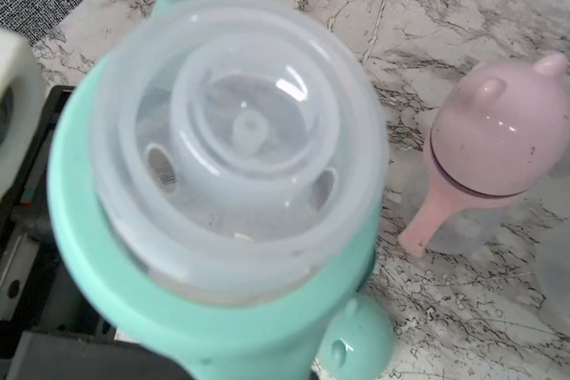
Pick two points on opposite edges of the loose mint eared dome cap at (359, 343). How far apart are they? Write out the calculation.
Physical span ~ 6.2 cm
Edge pixels: (333, 377), (385, 311)
Span in pixels = sqrt((385 - 333)**2 + (377 - 311)**2) = 84 px
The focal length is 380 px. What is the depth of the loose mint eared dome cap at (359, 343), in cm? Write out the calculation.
Distance from the camera = focal length * physical span / span in pixels = 380 * 6.2 / 84 = 28.0 cm
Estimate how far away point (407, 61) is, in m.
0.442
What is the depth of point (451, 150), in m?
0.226
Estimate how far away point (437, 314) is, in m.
0.332
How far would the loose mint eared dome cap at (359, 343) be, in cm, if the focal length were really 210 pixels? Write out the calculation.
Distance from the camera = focal length * physical span / span in pixels = 210 * 6.2 / 84 = 15.5 cm
